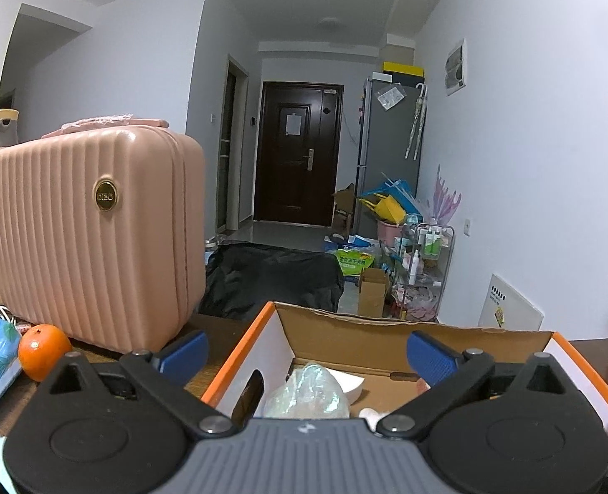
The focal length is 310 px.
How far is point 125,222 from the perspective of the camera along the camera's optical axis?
230mm

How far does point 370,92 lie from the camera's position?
2.497 m

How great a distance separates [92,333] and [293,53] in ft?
15.103

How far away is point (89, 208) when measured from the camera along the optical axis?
229 mm

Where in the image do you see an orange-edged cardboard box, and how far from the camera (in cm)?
(366,337), 29.7 cm

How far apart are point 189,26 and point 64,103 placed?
1541 mm

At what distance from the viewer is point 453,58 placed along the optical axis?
65.48 inches

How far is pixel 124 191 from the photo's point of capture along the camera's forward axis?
22.3cm

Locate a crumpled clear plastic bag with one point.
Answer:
(308, 391)

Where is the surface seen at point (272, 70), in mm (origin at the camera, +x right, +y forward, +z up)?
(-461, 4051, 2586)

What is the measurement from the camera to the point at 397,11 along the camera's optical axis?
7.472ft

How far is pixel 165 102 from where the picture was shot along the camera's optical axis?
2209 mm

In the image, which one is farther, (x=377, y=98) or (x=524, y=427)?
(x=377, y=98)

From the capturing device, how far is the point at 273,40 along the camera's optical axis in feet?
12.121

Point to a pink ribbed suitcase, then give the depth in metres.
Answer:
(93, 233), 0.234 metres

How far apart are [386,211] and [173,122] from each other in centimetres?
186.7

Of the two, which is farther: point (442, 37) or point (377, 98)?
point (377, 98)

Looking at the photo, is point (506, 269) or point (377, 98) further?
point (377, 98)

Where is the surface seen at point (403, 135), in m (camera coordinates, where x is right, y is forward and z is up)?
(0.883, 2.567, 0.995)

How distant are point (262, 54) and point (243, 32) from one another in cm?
90.0
